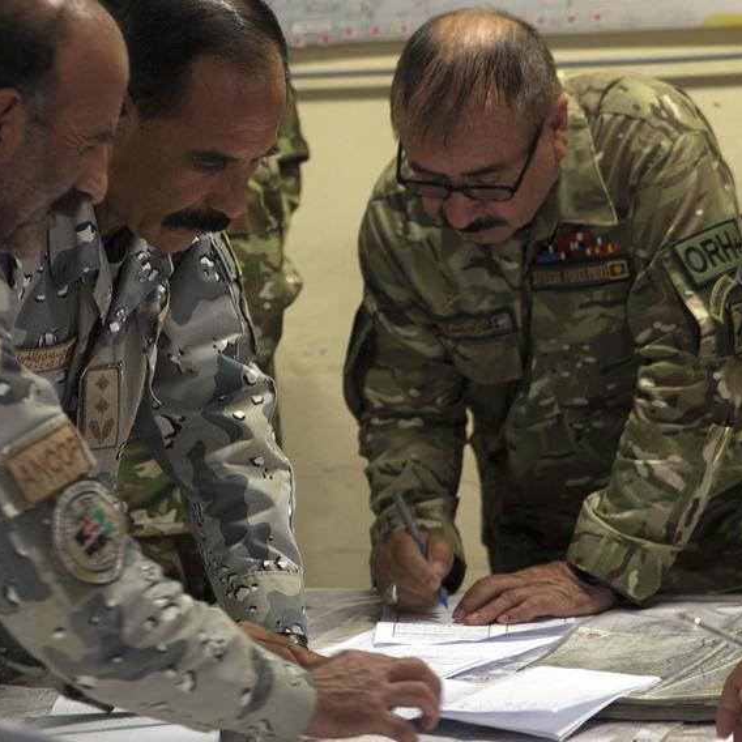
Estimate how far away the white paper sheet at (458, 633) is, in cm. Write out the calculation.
Endpoints: (373, 633), (574, 619)
Physical span ≈ 19.6 cm
Apparent span = √((574 - 373)² + (633 - 619)²) = 201 px
Focal length ≈ 3210 px
Depth = focal length · physical span / apparent span = 3210 · 19.6 / 201 = 313.0 cm
